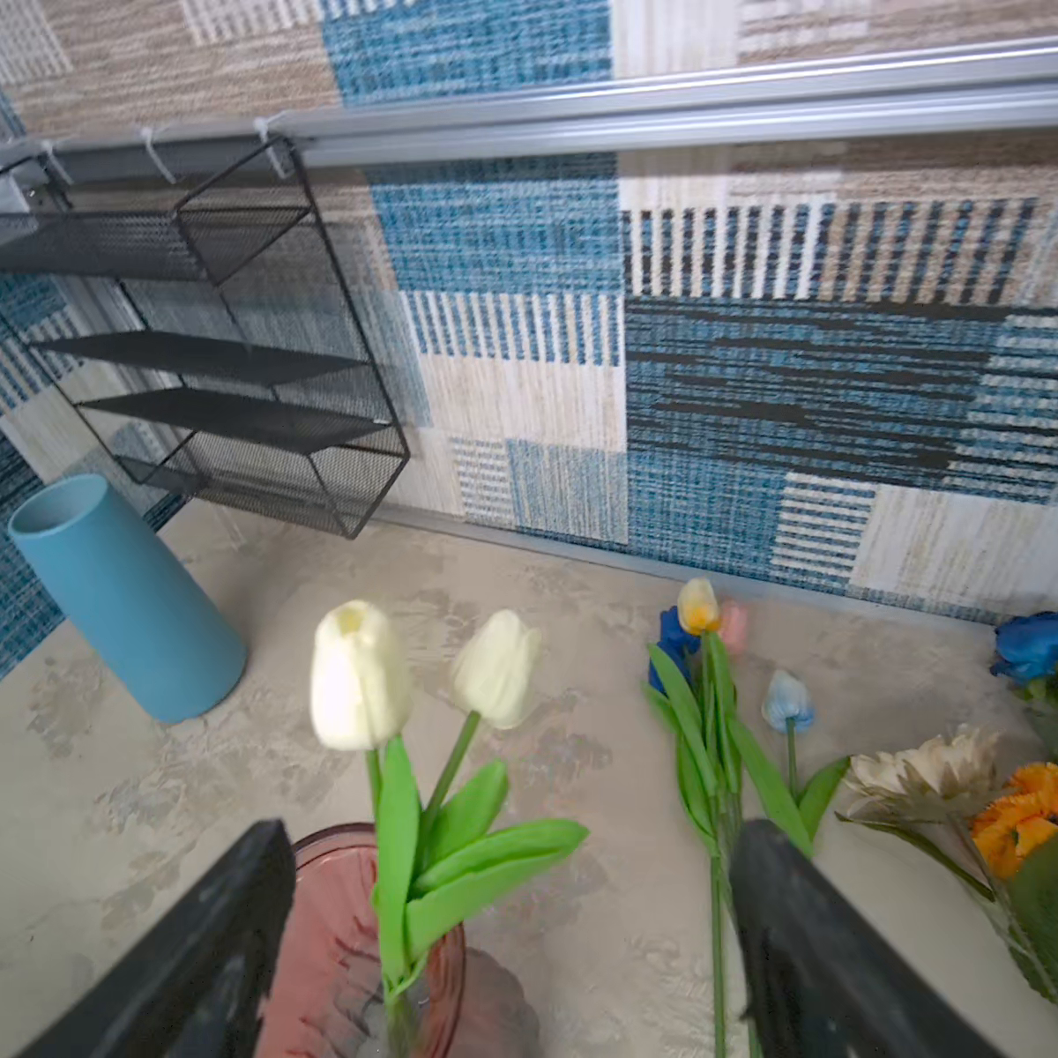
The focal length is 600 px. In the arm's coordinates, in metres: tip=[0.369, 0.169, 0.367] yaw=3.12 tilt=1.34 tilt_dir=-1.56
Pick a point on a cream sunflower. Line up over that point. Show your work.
Cream sunflower: pixel (930, 765)
Spot straight below the gripper: below the image
Offset right in the image ≈ 0.221 m
Offset up in the image ≈ 0.147 m
Image right, in the arm's axes = (cos(yaw), sin(yaw)) = (cos(3.12), sin(3.12)) = (-1.000, 0.022)
Image up, in the arm's axes = (-sin(yaw), cos(yaw)) = (-0.022, -1.000)
Move = offset right × image right + offset up × image up = 0.221 × (-1.000, 0.022) + 0.147 × (-0.022, -1.000) = (-0.224, -0.142) m
Target = tip + move = (0.369, 0.169) + (-0.224, -0.142) = (0.145, 0.027) m
Length of the move = √((-0.224)² + (-0.142)²) = 0.265 m
Lined up before the move (within 0.02 m)? 0.265 ≥ 0.02, so no
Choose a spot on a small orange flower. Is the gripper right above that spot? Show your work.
Small orange flower: pixel (1031, 805)
Spot straight below the gripper: below the image
Offset right in the image ≈ 0.276 m
Offset up in the image ≈ 0.129 m
Image right, in the arm's axes = (cos(yaw), sin(yaw)) = (cos(3.12), sin(3.12)) = (-1.000, 0.022)
Image up, in the arm's axes = (-sin(yaw), cos(yaw)) = (-0.022, -1.000)
Move = offset right × image right + offset up × image up = 0.276 × (-1.000, 0.022) + 0.129 × (-0.022, -1.000) = (-0.279, -0.123) m
Target = tip + move = (0.369, 0.169) + (-0.279, -0.123) = (0.090, 0.046) m
Length of the move = √((-0.279)² + (-0.123)²) = 0.305 m
Lined up (within 0.02 m)? 0.305 ≥ 0.02, so no
